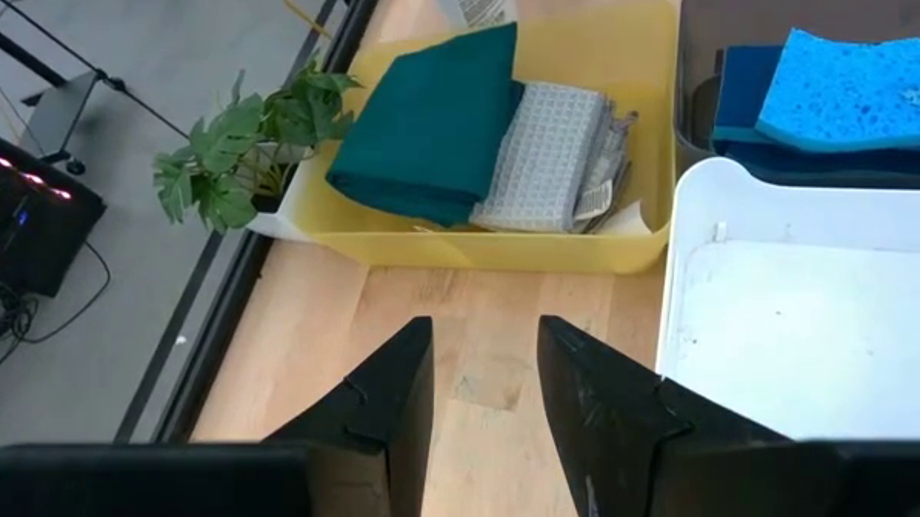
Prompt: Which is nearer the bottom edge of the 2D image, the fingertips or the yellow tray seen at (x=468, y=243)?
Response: the fingertips

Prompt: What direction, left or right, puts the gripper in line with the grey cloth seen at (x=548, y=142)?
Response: right

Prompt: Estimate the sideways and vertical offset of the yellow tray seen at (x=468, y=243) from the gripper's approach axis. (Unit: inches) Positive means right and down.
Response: 0.4, 2.1

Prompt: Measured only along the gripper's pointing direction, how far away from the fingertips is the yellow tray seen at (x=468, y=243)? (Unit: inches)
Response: 8.1

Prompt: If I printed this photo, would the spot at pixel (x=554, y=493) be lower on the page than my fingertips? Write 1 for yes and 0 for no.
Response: 1

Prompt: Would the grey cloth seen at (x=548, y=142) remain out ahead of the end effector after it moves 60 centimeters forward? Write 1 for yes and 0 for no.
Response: 0

